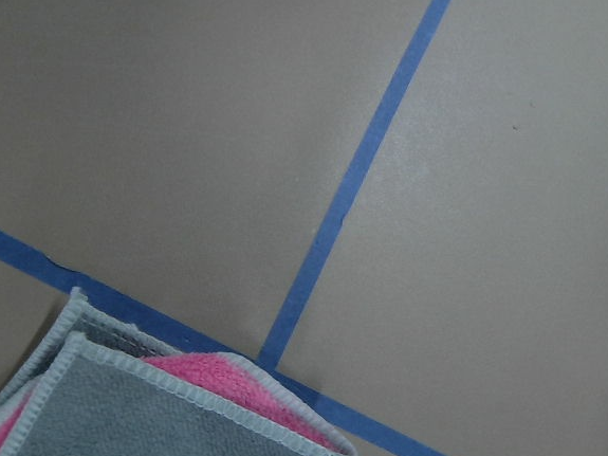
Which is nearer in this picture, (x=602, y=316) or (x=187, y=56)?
(x=187, y=56)

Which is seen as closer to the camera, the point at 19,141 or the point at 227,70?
the point at 19,141

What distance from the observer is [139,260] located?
8.45 inches

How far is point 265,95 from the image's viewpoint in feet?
0.799

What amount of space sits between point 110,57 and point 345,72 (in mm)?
115

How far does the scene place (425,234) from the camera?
0.260 metres

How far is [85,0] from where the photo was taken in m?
0.224

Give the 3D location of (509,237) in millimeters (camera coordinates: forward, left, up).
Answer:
(275, -116, -5)

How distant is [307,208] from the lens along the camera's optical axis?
24.2cm

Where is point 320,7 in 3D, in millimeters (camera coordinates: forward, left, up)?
(260, -9, 116)

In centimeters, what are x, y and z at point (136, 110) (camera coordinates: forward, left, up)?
(22.4, 7.5, 5.3)

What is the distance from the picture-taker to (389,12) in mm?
272

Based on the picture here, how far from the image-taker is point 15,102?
0.209 metres

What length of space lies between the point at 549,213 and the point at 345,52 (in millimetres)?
151

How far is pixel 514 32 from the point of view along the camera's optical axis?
0.975 feet

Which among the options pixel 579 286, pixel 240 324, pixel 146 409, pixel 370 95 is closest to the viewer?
pixel 146 409

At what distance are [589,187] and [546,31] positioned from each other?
10.2cm

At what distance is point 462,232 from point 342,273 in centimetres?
7.5

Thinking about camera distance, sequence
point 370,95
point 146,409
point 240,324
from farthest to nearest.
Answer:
point 370,95
point 240,324
point 146,409

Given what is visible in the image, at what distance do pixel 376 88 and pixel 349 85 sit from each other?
16mm

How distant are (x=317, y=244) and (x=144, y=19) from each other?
0.133 metres

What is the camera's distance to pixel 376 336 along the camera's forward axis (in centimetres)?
24.3

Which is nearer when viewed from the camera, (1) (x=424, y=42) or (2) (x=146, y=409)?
(2) (x=146, y=409)
